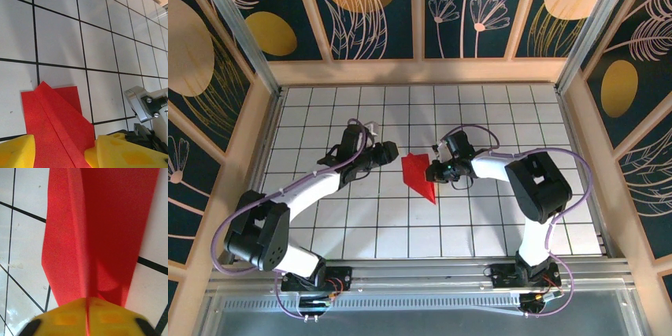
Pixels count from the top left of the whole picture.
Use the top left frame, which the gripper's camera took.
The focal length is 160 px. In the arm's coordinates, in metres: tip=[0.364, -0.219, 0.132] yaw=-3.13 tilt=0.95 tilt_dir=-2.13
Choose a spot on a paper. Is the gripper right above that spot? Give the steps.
Paper: at (56, 120)
Where the gripper would land: (3, 137)
Offset right in the image ≈ 0.070 m
Offset up in the image ≈ 0.023 m
Image right, in the arm's axes = (cos(yaw), sin(yaw)) = (cos(-3.13), sin(-3.13)) = (-1.000, -0.012)
Image up, in the arm's axes = (-sin(yaw), cos(yaw)) = (0.012, -1.000)
Move = offset right × image right + offset up × image up = 0.070 × (-1.000, -0.012) + 0.023 × (0.012, -1.000) = (-0.070, -0.024) m
New position = tip + move = (0.364, -0.219) + (-0.070, -0.024) = (0.294, -0.243) m
Distance to move = √((-0.070)² + (-0.024)²) = 0.074 m
Lined up (within 0.02 m)? 0.074 ≥ 0.02, so no
